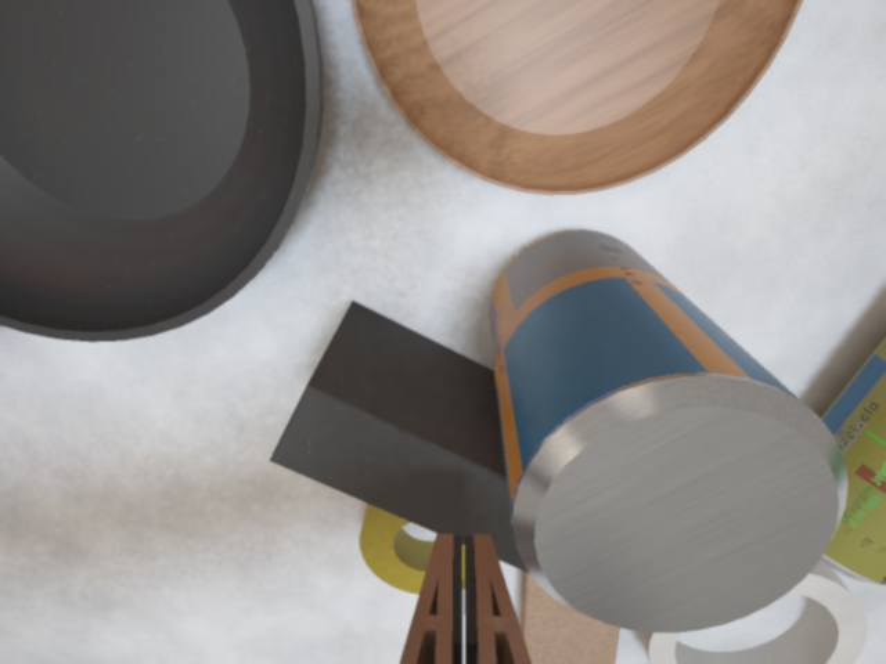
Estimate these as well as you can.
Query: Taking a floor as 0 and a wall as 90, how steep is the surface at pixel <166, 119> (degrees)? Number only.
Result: 0
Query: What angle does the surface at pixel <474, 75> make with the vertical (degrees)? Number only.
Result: 90
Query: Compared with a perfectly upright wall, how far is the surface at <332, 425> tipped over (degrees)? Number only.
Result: 90
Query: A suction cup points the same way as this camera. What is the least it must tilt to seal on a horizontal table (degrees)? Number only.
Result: 24
